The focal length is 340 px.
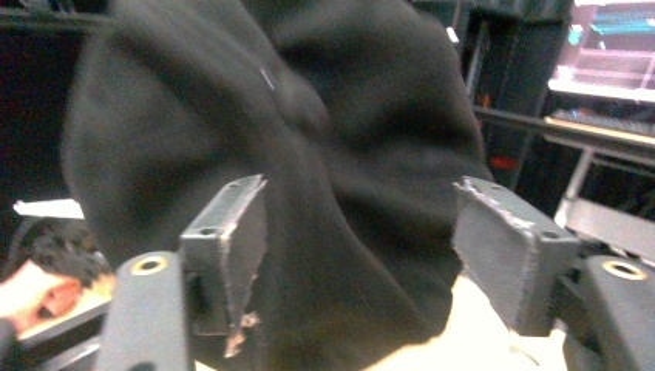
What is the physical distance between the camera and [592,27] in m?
1.303

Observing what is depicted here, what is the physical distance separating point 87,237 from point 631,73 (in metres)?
1.746

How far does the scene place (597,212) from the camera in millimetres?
1458

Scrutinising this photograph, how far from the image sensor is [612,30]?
1262 millimetres

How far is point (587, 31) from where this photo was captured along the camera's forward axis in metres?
1.317

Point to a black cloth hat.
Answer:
[309,153]

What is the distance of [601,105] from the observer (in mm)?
1337

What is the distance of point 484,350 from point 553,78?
1.401 meters

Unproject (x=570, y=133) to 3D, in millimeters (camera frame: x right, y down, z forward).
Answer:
(807, -170, 1103)

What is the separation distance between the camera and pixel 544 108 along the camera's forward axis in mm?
1497

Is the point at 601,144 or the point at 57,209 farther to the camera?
the point at 601,144

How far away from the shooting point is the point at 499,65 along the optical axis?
1979 millimetres

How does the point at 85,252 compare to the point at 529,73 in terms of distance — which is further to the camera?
the point at 529,73

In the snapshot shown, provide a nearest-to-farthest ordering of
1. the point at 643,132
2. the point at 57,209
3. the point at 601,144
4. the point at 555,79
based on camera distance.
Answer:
the point at 57,209
the point at 601,144
the point at 643,132
the point at 555,79

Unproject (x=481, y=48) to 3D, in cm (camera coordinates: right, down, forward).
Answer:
(92.9, -82.1, 201.0)

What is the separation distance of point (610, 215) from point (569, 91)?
559 mm

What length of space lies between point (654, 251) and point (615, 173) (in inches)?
13.81

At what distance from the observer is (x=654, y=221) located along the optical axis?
4.713 ft
